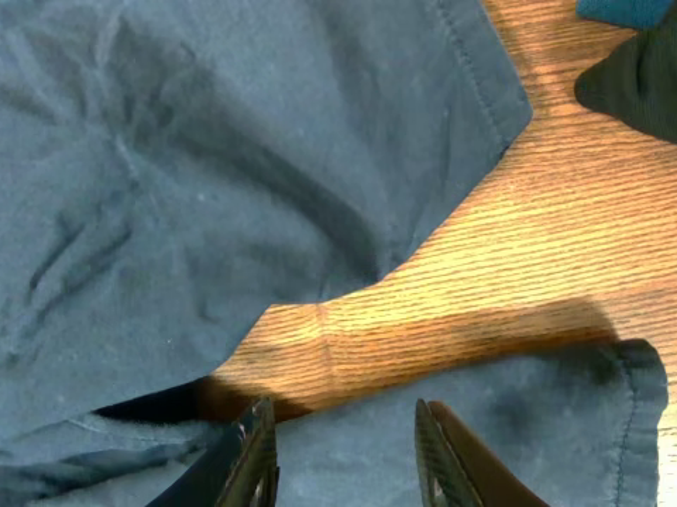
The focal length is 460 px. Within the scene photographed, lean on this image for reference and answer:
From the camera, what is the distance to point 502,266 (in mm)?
169

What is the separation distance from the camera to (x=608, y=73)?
5.68 inches

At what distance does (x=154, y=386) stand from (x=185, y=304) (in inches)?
1.31

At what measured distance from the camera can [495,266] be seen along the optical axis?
169 mm

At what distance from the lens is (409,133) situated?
162mm

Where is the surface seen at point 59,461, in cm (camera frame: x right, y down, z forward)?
(-10.9, 8.2, 18.3)

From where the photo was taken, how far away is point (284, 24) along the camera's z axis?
164mm

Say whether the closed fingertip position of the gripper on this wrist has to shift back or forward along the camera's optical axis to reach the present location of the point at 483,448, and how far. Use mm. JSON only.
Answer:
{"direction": "back", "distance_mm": 25}

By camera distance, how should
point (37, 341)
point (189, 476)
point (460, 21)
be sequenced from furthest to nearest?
1. point (37, 341)
2. point (460, 21)
3. point (189, 476)

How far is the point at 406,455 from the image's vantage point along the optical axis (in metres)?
0.166

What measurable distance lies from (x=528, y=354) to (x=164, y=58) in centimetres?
17.5

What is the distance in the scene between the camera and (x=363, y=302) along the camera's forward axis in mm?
173

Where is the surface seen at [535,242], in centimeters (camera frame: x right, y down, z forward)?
(7.3, -0.4, 16.7)

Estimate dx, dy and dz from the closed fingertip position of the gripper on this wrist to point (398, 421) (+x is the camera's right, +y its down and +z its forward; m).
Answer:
(0.018, 0.027, 0.072)

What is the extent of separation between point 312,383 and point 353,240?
5.7 cm

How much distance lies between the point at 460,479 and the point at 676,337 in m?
0.151

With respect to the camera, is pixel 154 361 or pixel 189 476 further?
pixel 154 361

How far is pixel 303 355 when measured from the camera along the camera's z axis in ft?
0.575

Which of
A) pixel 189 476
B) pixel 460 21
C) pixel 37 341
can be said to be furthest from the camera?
pixel 37 341

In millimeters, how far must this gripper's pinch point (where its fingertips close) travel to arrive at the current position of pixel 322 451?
83

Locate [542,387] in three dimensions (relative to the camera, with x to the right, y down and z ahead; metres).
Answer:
(0.074, 0.049, 0.163)

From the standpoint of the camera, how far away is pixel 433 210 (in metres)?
0.167

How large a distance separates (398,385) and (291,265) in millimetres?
61

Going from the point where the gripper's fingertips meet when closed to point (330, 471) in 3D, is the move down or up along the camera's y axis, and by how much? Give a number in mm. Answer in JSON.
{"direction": "down", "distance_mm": 45}

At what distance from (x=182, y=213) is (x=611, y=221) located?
160 mm

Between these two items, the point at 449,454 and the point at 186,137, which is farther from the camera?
the point at 186,137
